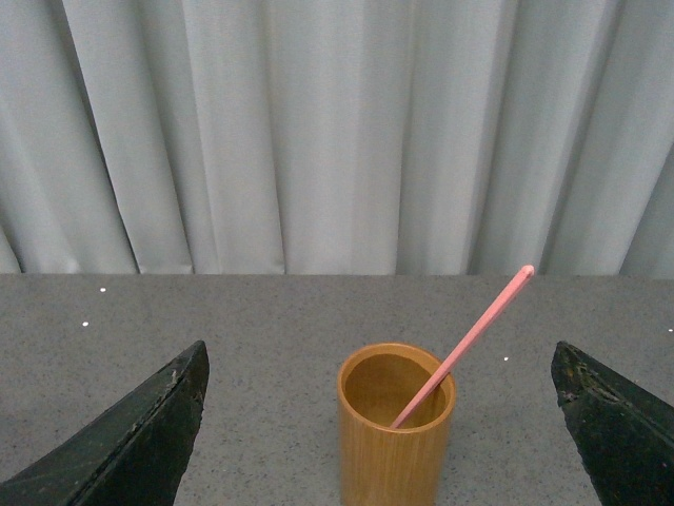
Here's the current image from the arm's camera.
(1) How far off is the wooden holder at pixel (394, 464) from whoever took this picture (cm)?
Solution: 26.7 centimeters.
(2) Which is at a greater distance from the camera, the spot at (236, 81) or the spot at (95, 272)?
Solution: The spot at (95, 272).
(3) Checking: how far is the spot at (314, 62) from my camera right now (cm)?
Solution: 49.9 centimeters.
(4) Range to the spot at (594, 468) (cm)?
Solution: 8.6 centimeters.
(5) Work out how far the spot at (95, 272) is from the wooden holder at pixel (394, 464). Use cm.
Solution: 56.1 centimeters.
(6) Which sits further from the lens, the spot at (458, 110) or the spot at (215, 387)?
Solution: The spot at (458, 110).
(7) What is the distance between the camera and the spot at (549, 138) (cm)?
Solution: 56.5 centimeters.
